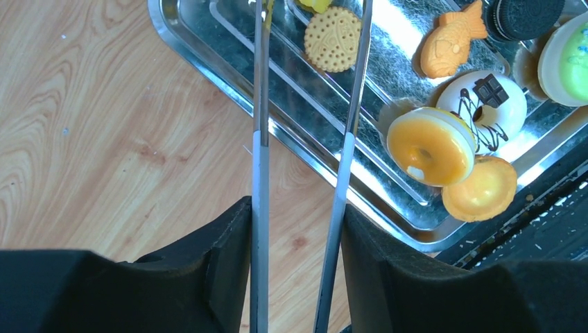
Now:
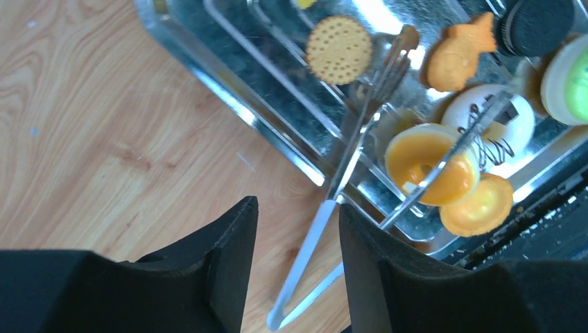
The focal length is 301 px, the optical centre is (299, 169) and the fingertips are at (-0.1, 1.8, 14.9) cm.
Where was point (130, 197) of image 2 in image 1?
[148, 190]
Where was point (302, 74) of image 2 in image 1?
[301, 69]
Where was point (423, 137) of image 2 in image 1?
[417, 121]
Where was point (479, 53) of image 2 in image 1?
[470, 39]
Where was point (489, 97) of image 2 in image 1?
[479, 81]
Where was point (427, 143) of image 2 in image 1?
[421, 127]
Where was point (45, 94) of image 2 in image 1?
[74, 97]
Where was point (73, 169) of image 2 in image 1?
[98, 165]
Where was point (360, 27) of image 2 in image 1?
[355, 18]
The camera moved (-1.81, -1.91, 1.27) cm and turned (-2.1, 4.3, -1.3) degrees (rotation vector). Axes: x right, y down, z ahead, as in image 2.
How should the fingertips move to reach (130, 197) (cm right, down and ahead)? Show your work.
Match in image 1: (148, 190)
Lens distortion: small
With the camera's turn undone = (148, 190) rotated by (2.1, -4.3, 1.3) degrees = (119, 176)
Disparity in y = 176 − 197 = -21 px
Pixels from centre = 176 − 169 = 7 px
Depth = (focal length × move down − pixels from centre × move ahead) ÷ disparity = (301 × (-1.91) − 7 × 1.27) ÷ (-21) = (-574.91 − 8.89) ÷ (-21) = -583.8 ÷ (-21) = 27.8 cm
Right of the camera ≈ -15.8 cm
Down from the camera ≈ 2.6 cm
Offset = (right, down, depth) − fingertips = (-15.8, 2.6, 27.8) − (-0.1, 1.8, 14.9) = (-15.7, 0.8, 12.9) cm
Between the fingers? no
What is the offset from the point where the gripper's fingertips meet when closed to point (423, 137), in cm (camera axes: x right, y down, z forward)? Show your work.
Match in image 1: (417, 121)
Lens distortion: small
With the camera's turn undone = (417, 121) rotated by (2.1, -4.3, 1.3) degrees = (393, 113)
Disparity in x = 393 − 423 = -30 px
Pixels from centre = 393 − 299 = 94 px
Depth = (focal length × move right − pixels from centre × move ahead) ÷ disparity = (301 × (-1.81) − 94 × 1.27) ÷ (-30) = (-544.81 − 119.38) ÷ (-30) = -664.19 ÷ (-30) = 22.1 cm
Right of the camera = (x − centre x) × depth ÷ focal length = (423 − 299) × 22.1 ÷ 301 = 9.1 cm
Down from the camera = (y − centre y) × depth ÷ focal length = (137 − 169) × 22.1 ÷ 301 = -2.3 cm
Offset = (right, down, depth) − fingertips = (9.1, -2.3, 22.1) − (-0.1, 1.8, 14.9) = (9.2, -4.1, 7.2) cm
Between the fingers? no
